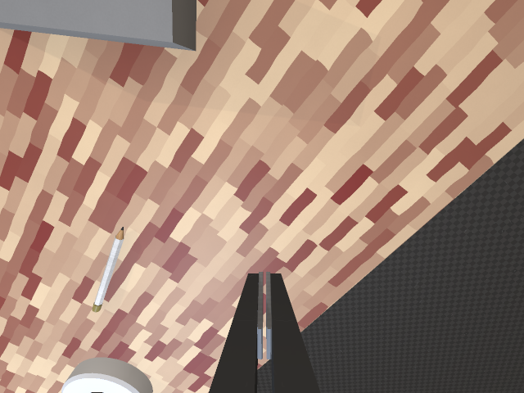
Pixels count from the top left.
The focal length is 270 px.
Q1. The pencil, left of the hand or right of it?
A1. Left.

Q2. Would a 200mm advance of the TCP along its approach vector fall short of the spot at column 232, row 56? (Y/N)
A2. N

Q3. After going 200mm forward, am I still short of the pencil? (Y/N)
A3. N

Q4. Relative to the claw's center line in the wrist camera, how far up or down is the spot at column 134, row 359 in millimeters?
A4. Just 201mm down.

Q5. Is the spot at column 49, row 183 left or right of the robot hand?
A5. Pretty sure it's left.

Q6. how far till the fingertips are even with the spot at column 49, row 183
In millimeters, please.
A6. I'd say 118mm.

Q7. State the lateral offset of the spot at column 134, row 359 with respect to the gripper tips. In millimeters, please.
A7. Approximately 136mm left.

